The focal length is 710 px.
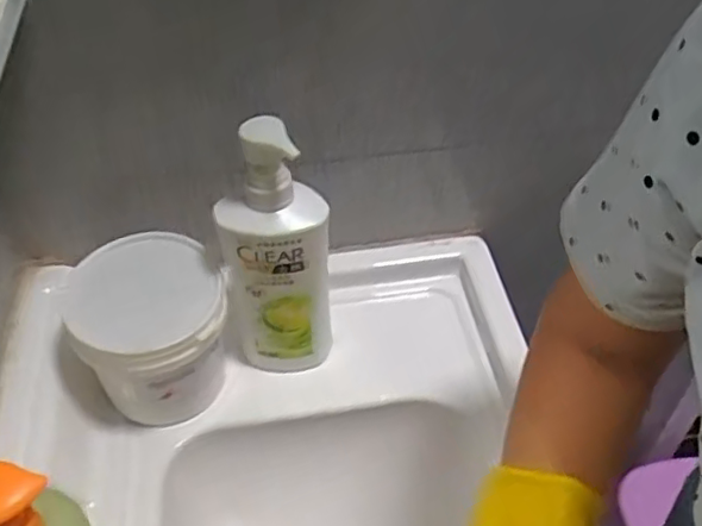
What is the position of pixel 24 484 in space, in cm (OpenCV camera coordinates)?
(-17.9, 12.2, 39.0)

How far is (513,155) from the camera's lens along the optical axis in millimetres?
679

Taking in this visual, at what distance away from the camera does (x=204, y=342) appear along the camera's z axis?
0.551 metres

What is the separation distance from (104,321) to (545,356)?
32.8 centimetres

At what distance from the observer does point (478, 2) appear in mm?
560

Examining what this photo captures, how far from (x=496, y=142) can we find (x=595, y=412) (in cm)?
31.1

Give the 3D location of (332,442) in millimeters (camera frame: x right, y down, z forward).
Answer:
(-17, 163, 649)

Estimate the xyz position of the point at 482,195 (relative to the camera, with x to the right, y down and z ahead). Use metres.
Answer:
(0.131, -0.067, 0.707)

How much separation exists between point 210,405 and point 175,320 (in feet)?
0.377

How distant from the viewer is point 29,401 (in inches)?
22.50

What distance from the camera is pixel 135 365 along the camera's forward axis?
1.761 feet

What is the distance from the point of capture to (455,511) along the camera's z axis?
0.656 meters

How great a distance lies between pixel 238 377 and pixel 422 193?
0.817 ft

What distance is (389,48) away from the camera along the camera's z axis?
61.1 cm

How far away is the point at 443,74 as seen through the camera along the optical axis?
61.1cm

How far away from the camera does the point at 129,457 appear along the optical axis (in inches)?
23.53

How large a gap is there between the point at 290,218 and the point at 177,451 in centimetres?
23.5

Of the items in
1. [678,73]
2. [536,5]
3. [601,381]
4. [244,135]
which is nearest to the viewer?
[678,73]

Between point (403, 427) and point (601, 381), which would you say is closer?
point (601, 381)

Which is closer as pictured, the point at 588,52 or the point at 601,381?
the point at 601,381

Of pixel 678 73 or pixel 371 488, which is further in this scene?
pixel 371 488

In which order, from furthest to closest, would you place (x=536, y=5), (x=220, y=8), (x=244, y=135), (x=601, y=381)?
(x=220, y=8) > (x=536, y=5) > (x=244, y=135) > (x=601, y=381)

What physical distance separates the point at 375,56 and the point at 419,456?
36.1cm
